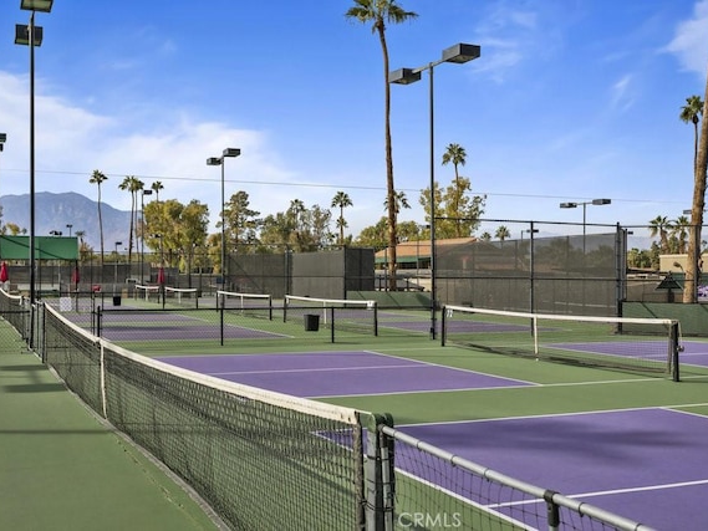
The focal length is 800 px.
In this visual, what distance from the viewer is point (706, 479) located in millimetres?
7269

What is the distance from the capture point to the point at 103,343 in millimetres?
10201

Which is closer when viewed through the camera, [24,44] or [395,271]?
[24,44]

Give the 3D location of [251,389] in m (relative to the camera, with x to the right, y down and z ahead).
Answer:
(-0.74, 0.90, 5.82)

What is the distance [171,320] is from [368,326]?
8.18 meters

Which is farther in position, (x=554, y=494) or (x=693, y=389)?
(x=693, y=389)

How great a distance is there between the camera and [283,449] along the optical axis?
6.50 m

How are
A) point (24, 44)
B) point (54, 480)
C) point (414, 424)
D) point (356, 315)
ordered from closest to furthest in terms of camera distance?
point (54, 480) → point (414, 424) → point (24, 44) → point (356, 315)

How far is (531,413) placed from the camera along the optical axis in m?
10.7

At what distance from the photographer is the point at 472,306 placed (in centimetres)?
3717

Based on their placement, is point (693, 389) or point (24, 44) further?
point (24, 44)

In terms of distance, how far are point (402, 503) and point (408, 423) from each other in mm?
3591

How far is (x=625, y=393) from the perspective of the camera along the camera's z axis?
12.7 m

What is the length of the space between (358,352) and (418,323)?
1169cm

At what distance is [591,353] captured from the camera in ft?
63.6

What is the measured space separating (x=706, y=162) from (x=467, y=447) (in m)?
22.5

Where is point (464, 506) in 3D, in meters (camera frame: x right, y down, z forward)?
(0.86, 1.89, 6.28)

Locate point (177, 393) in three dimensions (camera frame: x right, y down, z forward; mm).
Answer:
(-1821, 1321, 8242)

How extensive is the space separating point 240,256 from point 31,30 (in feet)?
92.1

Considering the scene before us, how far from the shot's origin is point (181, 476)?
7.13 meters

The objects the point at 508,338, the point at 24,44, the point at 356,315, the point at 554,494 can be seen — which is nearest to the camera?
the point at 554,494

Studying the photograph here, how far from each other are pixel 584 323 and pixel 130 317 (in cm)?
1797

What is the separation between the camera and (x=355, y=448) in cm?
427
